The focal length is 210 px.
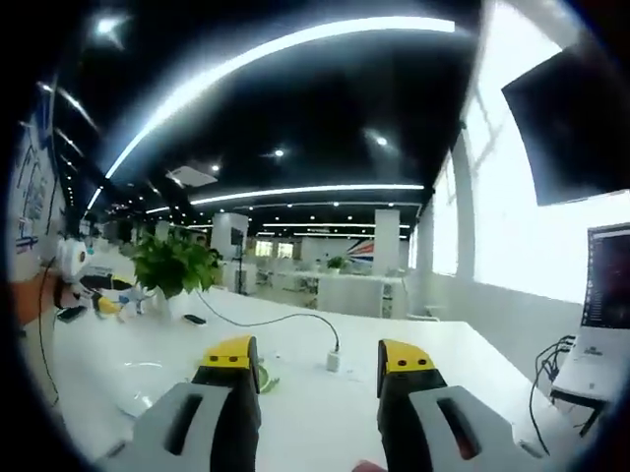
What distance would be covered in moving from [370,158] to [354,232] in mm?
2471

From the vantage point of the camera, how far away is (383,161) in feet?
11.116

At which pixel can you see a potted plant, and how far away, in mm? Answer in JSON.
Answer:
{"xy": [177, 266], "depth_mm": 574}

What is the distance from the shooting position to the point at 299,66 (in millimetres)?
1619

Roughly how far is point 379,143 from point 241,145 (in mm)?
2265

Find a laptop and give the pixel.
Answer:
[602,295]

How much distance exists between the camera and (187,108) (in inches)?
77.99

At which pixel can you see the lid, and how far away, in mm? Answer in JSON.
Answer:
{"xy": [267, 380], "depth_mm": 374}

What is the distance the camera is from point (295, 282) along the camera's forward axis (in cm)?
505.9

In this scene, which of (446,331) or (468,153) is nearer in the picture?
(446,331)

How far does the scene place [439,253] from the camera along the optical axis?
339.0 cm

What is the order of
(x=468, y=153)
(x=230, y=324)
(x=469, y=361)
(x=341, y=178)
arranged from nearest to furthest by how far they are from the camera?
(x=469, y=361) → (x=230, y=324) → (x=468, y=153) → (x=341, y=178)

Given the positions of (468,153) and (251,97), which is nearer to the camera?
(468,153)

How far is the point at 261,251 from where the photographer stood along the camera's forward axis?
17.719 feet

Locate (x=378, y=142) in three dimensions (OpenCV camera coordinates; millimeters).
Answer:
(777, -1546, 2876)

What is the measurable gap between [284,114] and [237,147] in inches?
46.66

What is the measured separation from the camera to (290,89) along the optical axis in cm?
197.2

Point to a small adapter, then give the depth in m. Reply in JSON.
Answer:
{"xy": [333, 361], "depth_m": 0.460}

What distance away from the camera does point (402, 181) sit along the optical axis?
155.08 inches

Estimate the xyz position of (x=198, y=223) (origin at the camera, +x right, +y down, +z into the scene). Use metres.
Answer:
(-3.819, -0.559, 5.291)

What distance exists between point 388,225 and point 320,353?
17.149 feet
